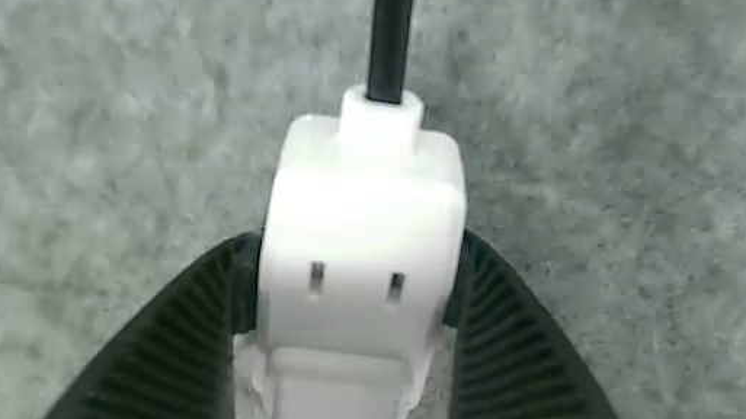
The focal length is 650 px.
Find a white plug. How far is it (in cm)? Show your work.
Location: (333, 281)
Endpoints: (259, 276), (444, 307)
Apparent size = √((444 − 259)² + (307 − 276)²) = 188 px
True size ≈ 3.2 cm
Distance = focal length × true size / apparent size = 650 × 3.2 / 188 = 11.1 cm
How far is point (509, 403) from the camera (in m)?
0.087
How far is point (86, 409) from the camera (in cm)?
8.0
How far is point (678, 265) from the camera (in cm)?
14.3
